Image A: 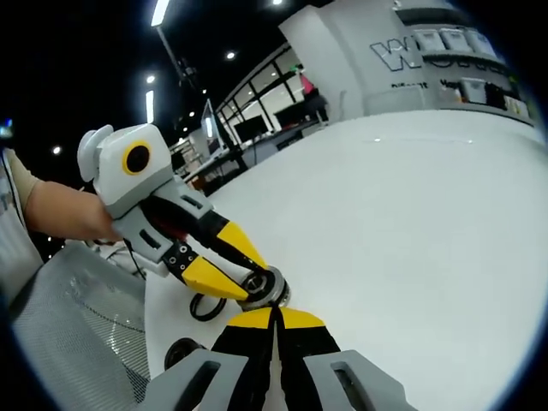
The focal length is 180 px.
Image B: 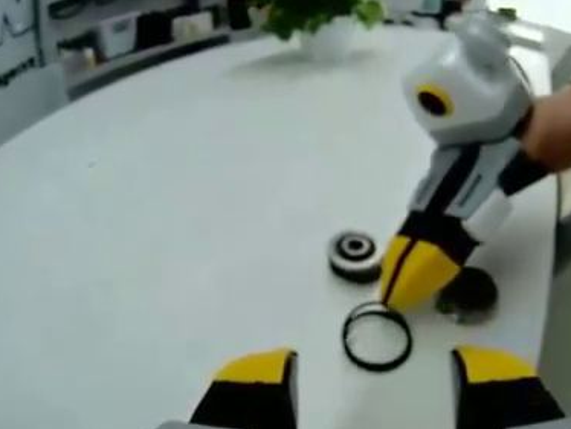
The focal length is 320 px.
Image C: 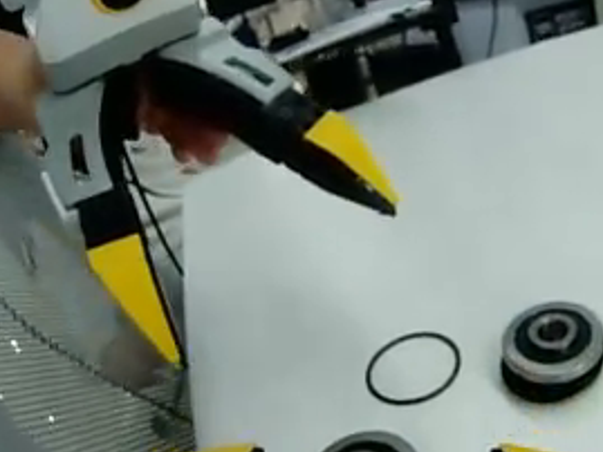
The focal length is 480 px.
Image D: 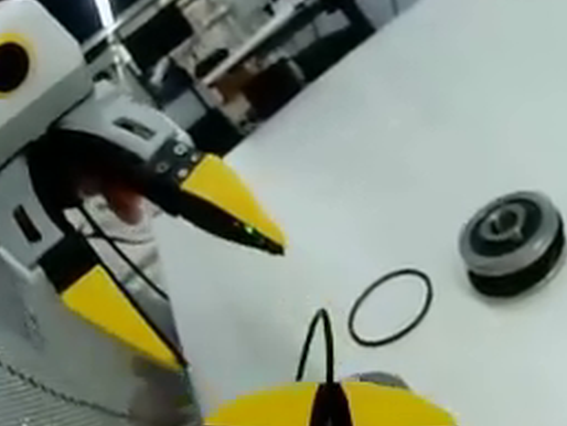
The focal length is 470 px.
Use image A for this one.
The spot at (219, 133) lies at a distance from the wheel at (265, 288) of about 0.678 m.
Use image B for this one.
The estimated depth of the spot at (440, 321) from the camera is 0.197 m.
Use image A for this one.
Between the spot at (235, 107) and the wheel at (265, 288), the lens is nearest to the wheel at (265, 288).
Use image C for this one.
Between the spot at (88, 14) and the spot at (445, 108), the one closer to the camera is the spot at (88, 14).
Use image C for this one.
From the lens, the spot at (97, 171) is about 0.171 m away.
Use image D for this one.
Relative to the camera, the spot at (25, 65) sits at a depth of 0.174 m.
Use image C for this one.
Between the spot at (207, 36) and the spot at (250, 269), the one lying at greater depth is the spot at (250, 269).
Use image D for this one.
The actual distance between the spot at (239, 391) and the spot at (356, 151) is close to 0.218 m.
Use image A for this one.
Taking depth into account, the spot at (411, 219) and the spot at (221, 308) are 0.197 m apart.
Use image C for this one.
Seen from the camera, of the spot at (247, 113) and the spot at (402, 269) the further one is the spot at (402, 269).
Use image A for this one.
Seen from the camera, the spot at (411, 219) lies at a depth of 0.136 m.
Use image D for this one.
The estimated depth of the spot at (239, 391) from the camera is 0.229 m.
